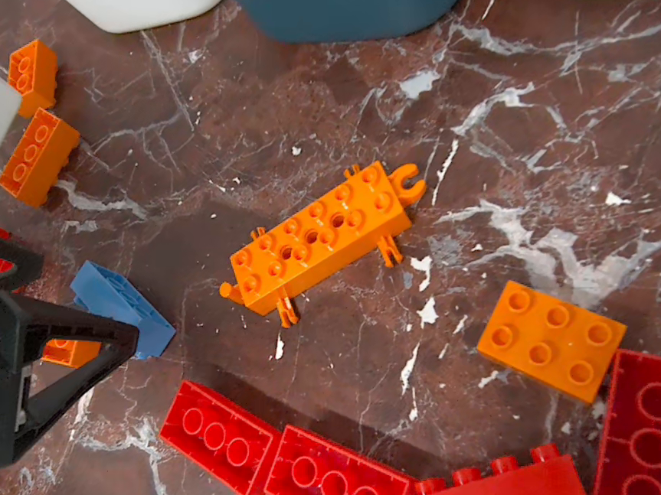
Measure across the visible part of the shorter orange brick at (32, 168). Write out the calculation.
True size: about 6.2 cm
Edge pixels: (16, 197), (61, 121)
Size in the image = sqrt((61 - 16)^2 + (197 - 121)^2) = 88 px
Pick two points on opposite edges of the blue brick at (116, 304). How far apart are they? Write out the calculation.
True size: about 6.9 cm
Edge pixels: (79, 271), (165, 348)
Size in the image = sqrt((165 - 79)^2 + (348 - 271)^2) = 115 px
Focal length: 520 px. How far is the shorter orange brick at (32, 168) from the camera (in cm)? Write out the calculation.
Distance = focal length * true size / size in the image = 520 * 6.2 / 88 = 36.6 cm
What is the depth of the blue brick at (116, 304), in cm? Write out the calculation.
Distance = focal length * true size / size in the image = 520 * 6.9 / 115 = 31.2 cm
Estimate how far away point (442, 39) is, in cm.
29.0
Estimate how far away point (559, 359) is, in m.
0.21
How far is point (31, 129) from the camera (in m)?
0.40
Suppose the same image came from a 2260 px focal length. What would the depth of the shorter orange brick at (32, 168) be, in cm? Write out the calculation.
Distance = focal length * true size / size in the image = 2260 * 6.2 / 88 = 159.2 cm
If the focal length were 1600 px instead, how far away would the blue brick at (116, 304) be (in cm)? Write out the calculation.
Distance = focal length * true size / size in the image = 1600 * 6.9 / 115 = 96.0 cm
